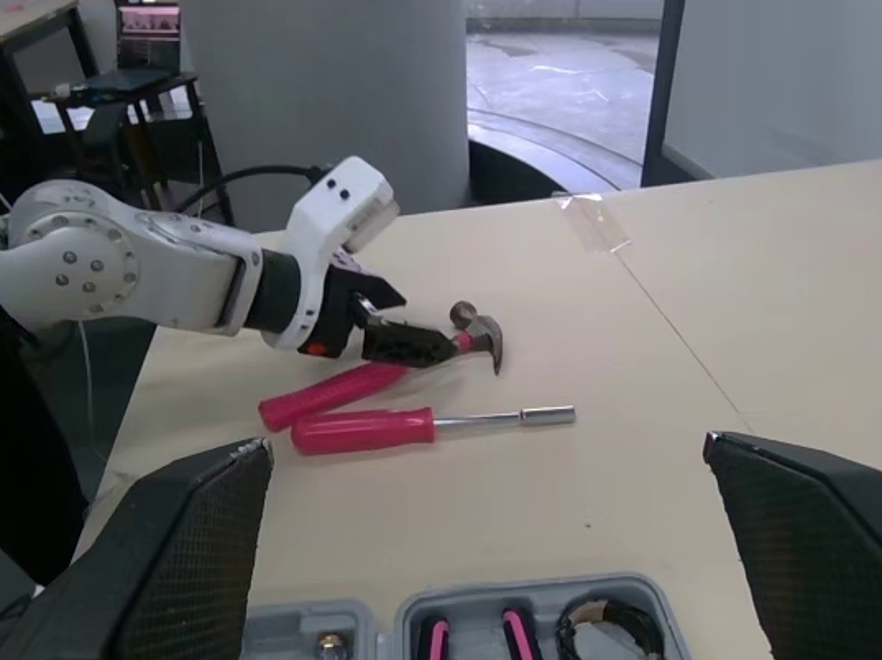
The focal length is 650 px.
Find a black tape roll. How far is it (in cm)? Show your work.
Position in the image: (590, 608)
Edge pixels: (557, 646), (662, 646)
Size in the image = 662 − 557 = 105 px
Physical size ≈ 4.4 cm
Depth = focal length × physical size / size in the image = 650 × 4.4 / 105 = 27.2 cm
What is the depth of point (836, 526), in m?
0.07
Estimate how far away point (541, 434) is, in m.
0.40
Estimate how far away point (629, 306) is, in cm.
51.0
